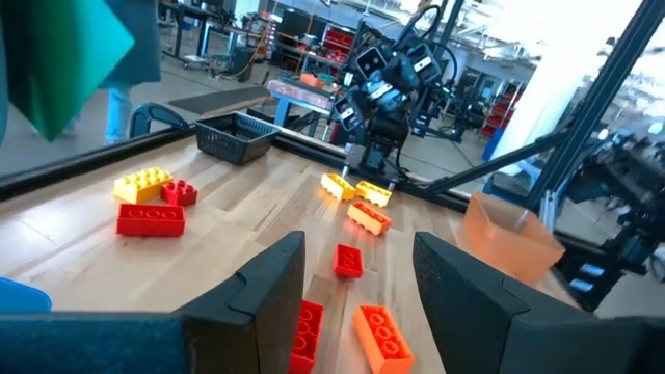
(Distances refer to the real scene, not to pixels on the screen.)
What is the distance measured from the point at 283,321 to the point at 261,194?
1.565 feet

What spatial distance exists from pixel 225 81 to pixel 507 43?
11.253ft

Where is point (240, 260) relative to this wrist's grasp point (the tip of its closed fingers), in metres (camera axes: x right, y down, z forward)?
(-0.116, 0.059, 0.268)

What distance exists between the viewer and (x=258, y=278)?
0.072 metres

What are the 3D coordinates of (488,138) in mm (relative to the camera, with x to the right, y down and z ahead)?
(1864, -627, 4063)

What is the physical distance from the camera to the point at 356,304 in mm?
371

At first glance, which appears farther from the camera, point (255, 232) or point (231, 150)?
point (231, 150)

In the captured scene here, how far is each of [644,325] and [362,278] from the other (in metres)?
0.390

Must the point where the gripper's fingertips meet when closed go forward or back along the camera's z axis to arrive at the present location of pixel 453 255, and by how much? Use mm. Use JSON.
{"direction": "back", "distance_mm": 22}

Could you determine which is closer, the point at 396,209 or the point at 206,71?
the point at 396,209

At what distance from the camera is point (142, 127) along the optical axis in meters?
0.629

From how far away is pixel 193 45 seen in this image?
4.552m

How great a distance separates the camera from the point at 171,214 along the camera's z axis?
0.374 m

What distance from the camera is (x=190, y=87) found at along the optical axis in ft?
12.955

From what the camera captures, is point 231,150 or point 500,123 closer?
point 231,150

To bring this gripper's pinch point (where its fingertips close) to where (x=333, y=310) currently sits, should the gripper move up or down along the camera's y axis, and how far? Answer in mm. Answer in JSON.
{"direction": "down", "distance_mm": 106}

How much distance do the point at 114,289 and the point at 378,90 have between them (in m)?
0.528

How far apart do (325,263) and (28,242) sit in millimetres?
297

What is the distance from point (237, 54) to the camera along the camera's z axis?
13.845 ft

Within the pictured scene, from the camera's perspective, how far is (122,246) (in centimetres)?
33.7

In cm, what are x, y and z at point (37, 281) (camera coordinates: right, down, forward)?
(-24.4, 7.4, 27.3)

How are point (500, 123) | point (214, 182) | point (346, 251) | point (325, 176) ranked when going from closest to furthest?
point (346, 251) < point (214, 182) < point (325, 176) < point (500, 123)

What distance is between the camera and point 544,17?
356.1 cm

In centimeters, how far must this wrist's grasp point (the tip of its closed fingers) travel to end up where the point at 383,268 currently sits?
36.0

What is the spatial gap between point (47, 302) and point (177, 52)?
205.64 inches

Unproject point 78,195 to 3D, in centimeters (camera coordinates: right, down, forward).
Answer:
(-29.9, 0.6, 38.8)

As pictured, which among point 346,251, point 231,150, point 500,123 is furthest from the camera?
point 500,123
